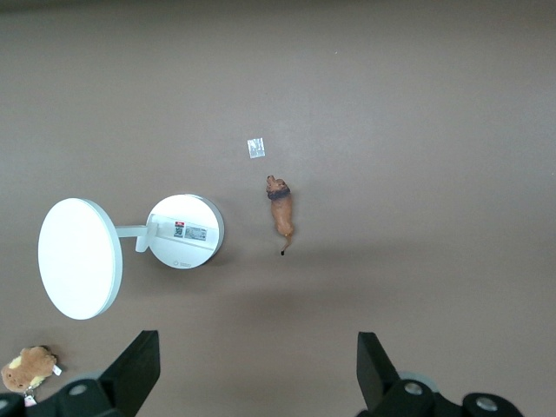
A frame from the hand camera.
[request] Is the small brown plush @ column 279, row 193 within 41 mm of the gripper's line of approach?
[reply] No.
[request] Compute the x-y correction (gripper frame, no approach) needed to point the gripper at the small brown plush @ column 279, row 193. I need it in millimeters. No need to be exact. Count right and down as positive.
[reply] 8, -61
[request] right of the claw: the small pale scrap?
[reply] No.
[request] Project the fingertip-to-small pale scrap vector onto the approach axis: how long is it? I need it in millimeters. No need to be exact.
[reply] 395
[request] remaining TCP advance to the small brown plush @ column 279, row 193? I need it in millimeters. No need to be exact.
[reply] 327
